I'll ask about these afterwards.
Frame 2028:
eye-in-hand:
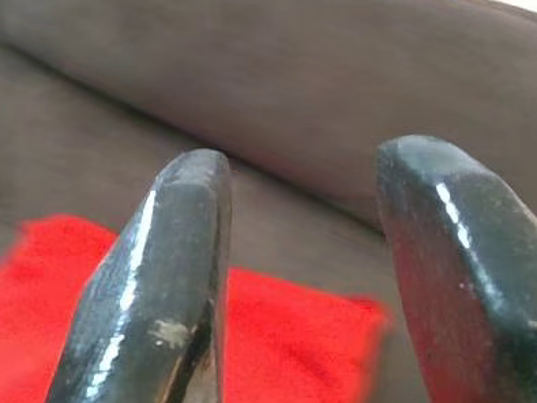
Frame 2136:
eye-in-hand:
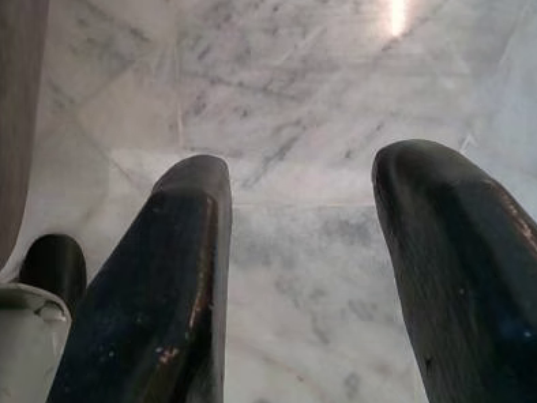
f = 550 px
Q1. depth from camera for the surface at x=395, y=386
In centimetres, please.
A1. 73.4 centimetres

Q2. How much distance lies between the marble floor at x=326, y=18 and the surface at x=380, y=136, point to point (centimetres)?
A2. 17.0 centimetres

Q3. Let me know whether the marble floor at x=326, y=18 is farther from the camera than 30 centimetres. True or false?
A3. true

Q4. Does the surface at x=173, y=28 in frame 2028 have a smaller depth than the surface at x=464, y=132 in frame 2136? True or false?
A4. true

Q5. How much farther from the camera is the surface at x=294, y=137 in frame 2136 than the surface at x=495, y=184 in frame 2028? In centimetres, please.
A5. 62.4 centimetres

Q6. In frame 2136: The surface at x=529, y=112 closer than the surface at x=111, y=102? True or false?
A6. false

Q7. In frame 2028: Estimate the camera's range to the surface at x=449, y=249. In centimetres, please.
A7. 7.0 centimetres

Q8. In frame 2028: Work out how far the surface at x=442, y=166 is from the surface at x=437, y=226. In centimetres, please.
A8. 1.1 centimetres

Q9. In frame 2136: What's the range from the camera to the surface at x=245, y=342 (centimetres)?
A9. 68.4 centimetres

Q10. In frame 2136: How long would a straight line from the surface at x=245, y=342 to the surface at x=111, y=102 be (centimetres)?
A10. 33.4 centimetres

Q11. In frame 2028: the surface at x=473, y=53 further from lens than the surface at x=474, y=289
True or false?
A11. true

